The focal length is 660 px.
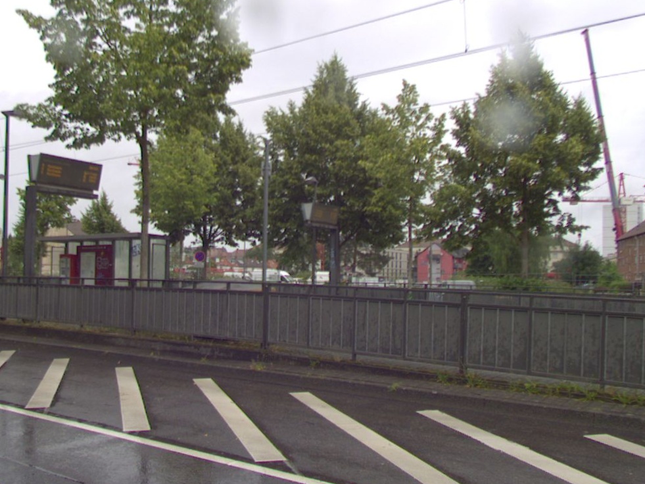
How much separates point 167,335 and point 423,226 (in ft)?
76.6

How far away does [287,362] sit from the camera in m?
8.92

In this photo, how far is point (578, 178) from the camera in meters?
30.0

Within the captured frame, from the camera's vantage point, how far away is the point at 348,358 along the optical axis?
29.0 feet

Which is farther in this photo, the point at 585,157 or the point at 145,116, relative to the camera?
the point at 585,157

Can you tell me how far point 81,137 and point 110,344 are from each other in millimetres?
4075

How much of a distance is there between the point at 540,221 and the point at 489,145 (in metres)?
5.66

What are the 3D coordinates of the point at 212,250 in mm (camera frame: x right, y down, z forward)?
(-7313, 542, 42877)

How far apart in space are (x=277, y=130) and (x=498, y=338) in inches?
1121

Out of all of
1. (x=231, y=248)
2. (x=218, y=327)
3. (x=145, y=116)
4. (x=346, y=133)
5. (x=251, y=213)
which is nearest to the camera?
(x=218, y=327)

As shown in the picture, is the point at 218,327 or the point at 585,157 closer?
the point at 218,327

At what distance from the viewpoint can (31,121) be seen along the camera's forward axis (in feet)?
38.7

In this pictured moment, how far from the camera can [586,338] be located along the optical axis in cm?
724

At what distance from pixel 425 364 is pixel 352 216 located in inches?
1110

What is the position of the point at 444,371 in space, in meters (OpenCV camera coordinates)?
(1.38, 1.45, 7.85)

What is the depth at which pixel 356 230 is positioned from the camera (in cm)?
3859

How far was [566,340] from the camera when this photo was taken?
7.33 metres

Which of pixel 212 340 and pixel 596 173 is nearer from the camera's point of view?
pixel 212 340

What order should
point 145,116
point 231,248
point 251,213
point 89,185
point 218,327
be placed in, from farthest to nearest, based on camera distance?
1. point 231,248
2. point 251,213
3. point 89,185
4. point 145,116
5. point 218,327

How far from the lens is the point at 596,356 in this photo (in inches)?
282

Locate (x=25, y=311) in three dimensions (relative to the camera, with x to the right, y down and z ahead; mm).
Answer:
(-5956, 1356, 12466)

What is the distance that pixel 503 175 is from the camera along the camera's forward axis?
30.3 m

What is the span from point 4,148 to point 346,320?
29.5 feet
